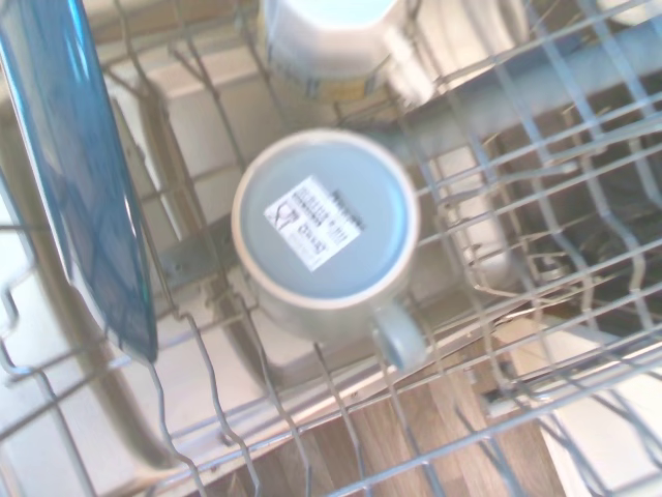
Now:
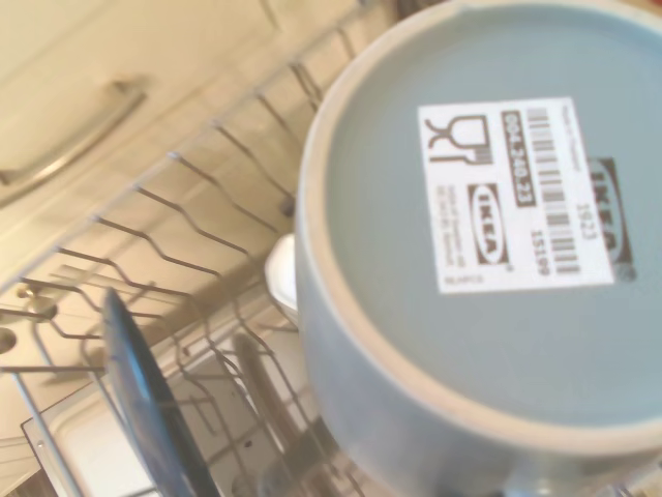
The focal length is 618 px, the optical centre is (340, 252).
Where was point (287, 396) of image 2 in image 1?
[195, 173]
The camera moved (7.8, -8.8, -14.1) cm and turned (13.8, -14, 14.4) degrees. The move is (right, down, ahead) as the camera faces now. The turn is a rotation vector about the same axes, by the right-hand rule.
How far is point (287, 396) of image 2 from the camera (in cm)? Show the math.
Same point in image 1: (195, 173)
Lens distortion: small
Without the rotation = (195, 173) rotated by (-13.8, 14, -14.4) degrees = (351, 341)
Disparity in x = 351 - 287 = 64 px
Pixels from centre = 351 - 340 = 11 px
Depth = (focal length · move right - pixels from centre · move ahead) / disparity = (618 · 7.8 - 11 · (-14.1)) / 64 = (4820.4 - (-155.1)) / 64 = 4975.5 / 64 = 77.7 cm
